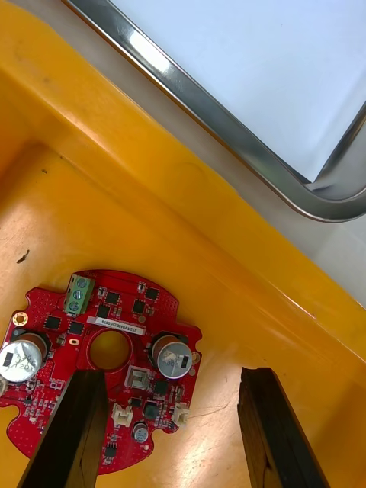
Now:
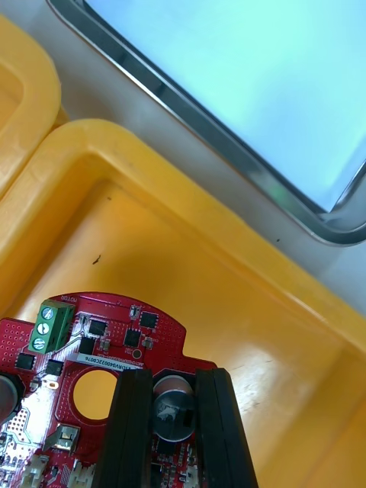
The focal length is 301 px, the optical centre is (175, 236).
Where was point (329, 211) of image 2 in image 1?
[312, 181]
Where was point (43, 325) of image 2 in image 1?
moved
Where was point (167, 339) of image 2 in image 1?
moved
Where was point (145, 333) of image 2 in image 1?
moved
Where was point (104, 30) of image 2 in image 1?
out of view
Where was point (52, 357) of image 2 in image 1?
moved
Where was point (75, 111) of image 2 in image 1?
out of view
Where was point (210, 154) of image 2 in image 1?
[149, 99]
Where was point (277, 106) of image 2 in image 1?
[239, 38]
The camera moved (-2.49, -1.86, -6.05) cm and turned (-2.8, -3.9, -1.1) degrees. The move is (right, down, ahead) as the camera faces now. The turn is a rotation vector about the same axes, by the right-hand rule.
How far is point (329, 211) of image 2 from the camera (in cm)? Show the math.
In image 1: (312, 181)
Lens distortion: small
Without the rotation = (312, 181) rotated by (2.8, 3.9, 1.1) degrees = (340, 166)
Disparity in y = 166 - 211 = -45 px
Pixels from centre = 166 - 236 = -70 px
Depth = (focal length * move down - pixels from centre * move ahead) / disparity = (301 * (-1.86) - (-70) * (-6.05)) / (-45) = (-559.86 - 423.5) / (-45) = -983.36 / (-45) = 21.9 cm
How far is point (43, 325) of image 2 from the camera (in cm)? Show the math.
In image 1: it moved, so can't triangulate
Estimated depth ≈ 10.1 cm
